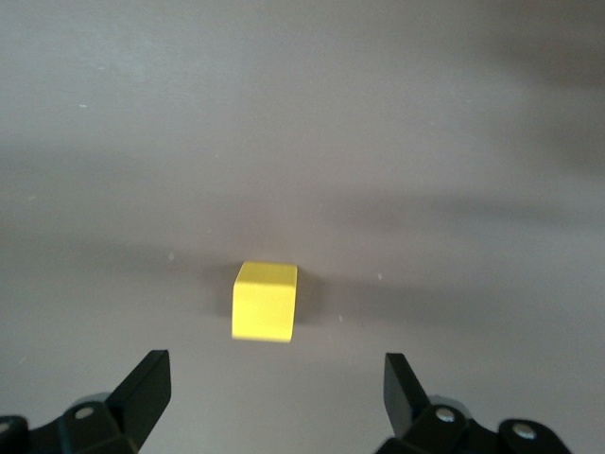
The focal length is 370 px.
Input: Which of the spot at pixel x=84, y=378 and the block at x=266, y=301 is the camera farther from?
Output: the spot at pixel x=84, y=378
Input: Which one's nearer, the spot at pixel x=216, y=382 or the spot at pixel x=444, y=82?
Output: the spot at pixel x=444, y=82
Input: Compute the depth of the spot at pixel x=188, y=18 in camera coordinates. Give it in mm.
Output: 281 millimetres
Input: What distance is the spot at pixel x=509, y=381 from the camera at in mm?
Output: 368 millimetres
Input: Depth to the spot at pixel x=151, y=303, please. Give it in mm.
Output: 346 millimetres
Input: I want to know how far the spot at pixel x=171, y=92 is from the camera. Give it in mm.
Output: 295 millimetres
Input: How far is it from the spot at pixel x=509, y=381 over to the block at x=266, y=301 in mm?
Output: 268 millimetres
